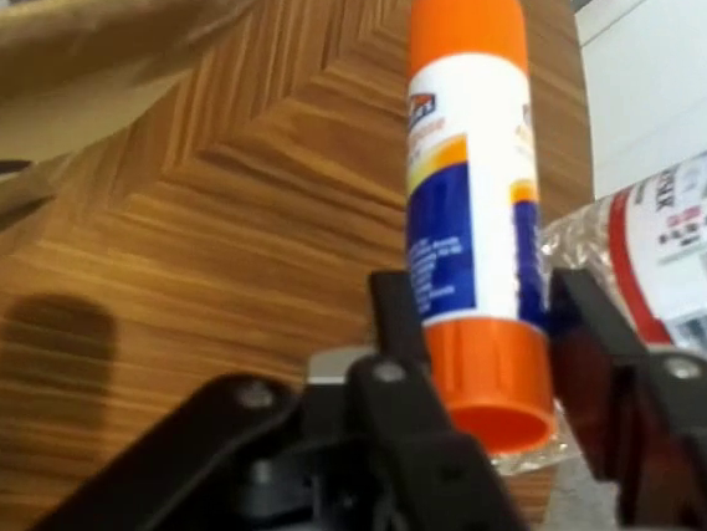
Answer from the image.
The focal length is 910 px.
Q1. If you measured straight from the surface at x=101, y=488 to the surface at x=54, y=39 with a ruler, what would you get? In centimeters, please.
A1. approximately 6.3 centimeters

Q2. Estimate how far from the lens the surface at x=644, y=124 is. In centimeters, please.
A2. approximately 211.9 centimeters

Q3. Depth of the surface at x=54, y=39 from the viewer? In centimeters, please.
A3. approximately 12.5 centimeters

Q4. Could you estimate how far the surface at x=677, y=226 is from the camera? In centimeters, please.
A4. approximately 21.3 centimeters

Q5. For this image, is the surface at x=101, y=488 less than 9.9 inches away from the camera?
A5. yes

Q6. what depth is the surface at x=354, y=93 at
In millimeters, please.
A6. approximately 343 millimeters

